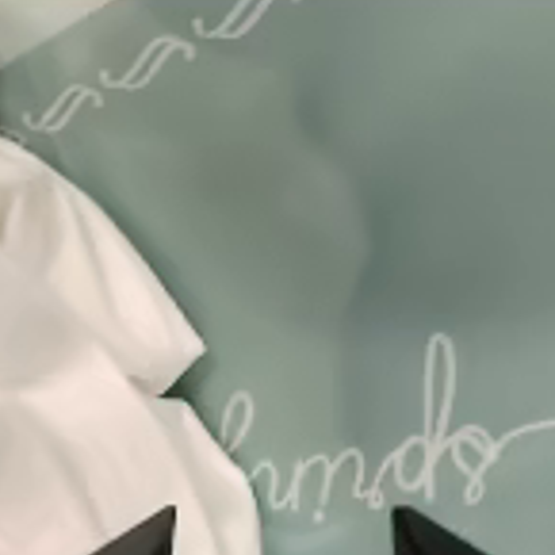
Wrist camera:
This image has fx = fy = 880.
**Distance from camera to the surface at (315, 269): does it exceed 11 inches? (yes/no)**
No

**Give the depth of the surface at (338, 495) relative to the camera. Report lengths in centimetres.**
Approximately 23.3 centimetres

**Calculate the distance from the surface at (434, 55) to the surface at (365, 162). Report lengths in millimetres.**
Approximately 29 millimetres

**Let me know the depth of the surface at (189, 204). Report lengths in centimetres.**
Approximately 23.9 centimetres

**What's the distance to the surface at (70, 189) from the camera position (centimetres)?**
Approximately 25.8 centimetres

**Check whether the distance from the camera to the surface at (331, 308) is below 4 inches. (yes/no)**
No

